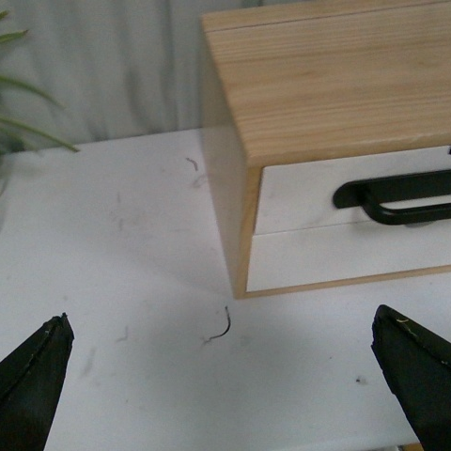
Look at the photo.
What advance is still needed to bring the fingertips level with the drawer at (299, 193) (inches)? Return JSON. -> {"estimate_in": 6.8}
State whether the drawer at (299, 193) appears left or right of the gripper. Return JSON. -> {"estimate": "right"}
